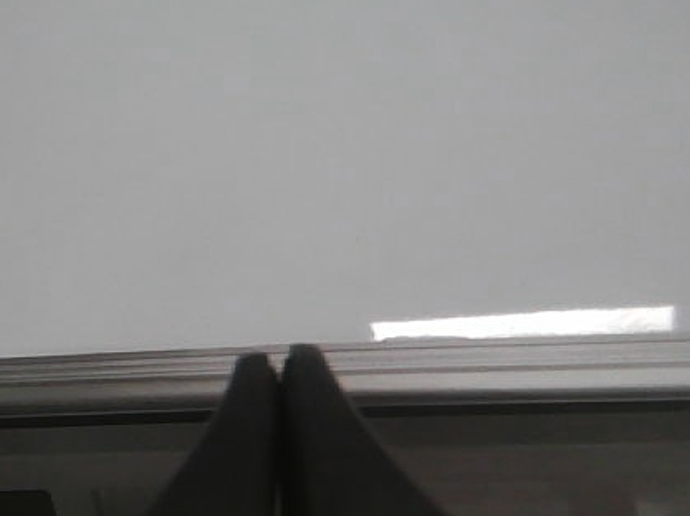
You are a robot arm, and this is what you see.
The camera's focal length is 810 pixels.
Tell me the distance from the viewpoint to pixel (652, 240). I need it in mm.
around 280 mm
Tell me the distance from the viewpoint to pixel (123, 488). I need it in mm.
around 356 mm
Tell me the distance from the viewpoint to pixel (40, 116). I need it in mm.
around 312 mm
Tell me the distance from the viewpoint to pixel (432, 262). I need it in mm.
around 288 mm
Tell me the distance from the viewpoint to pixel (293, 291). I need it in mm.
around 293 mm
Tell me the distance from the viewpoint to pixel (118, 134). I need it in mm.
around 307 mm
